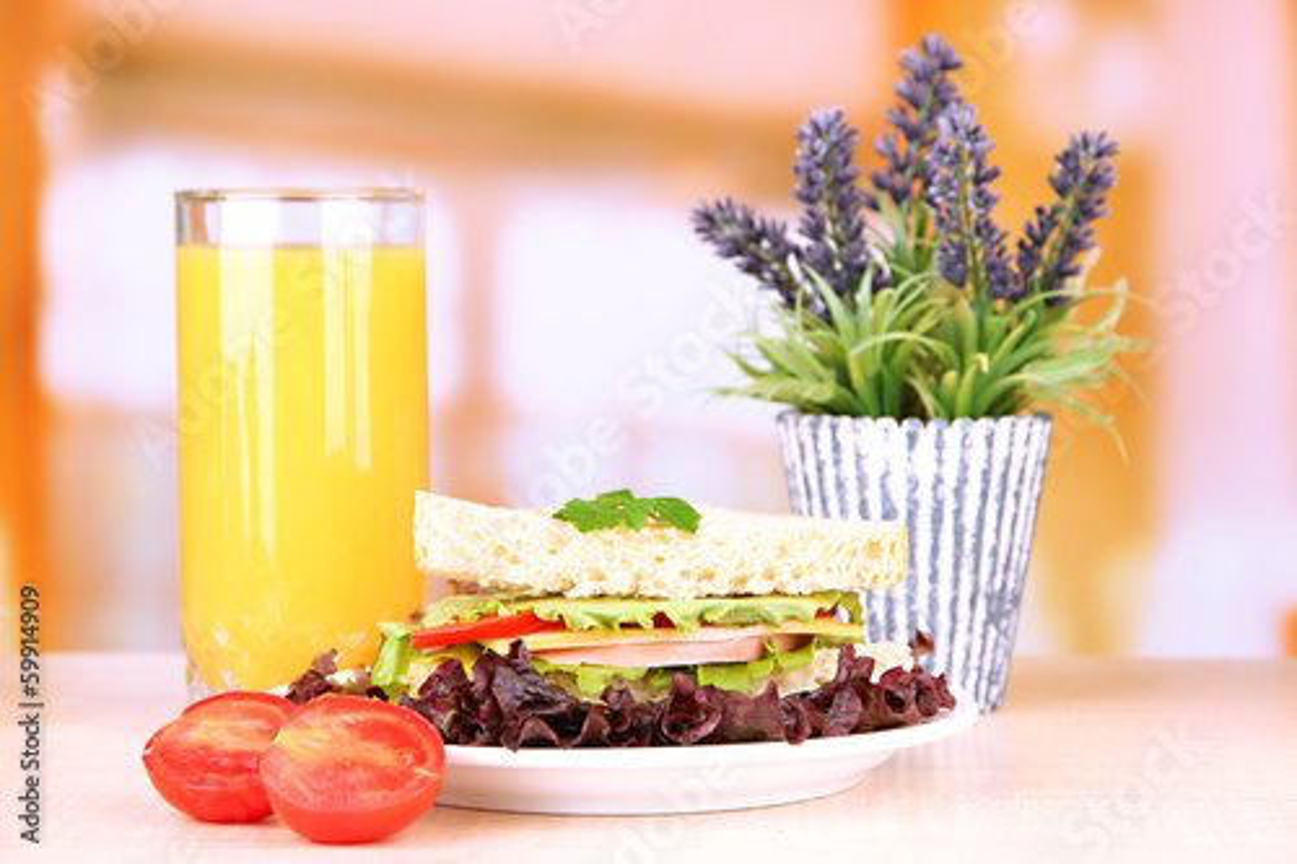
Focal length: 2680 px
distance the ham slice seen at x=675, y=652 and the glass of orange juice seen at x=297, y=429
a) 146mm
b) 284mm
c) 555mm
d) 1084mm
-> a
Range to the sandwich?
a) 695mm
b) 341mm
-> a
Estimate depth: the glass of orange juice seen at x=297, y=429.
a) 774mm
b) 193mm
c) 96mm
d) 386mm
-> a
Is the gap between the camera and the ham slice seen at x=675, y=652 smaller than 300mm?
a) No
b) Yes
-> a
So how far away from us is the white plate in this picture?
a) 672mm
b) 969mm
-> a
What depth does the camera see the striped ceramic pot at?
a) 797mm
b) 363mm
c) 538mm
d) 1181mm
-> a
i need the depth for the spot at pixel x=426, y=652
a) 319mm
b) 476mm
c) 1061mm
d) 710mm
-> d
